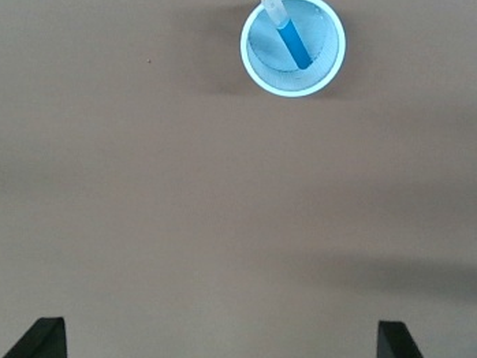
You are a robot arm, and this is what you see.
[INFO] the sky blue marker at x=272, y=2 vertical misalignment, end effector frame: 14.1 cm up
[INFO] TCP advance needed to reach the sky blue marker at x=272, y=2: 28.5 cm
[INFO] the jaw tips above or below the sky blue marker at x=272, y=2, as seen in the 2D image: below
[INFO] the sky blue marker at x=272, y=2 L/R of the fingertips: right
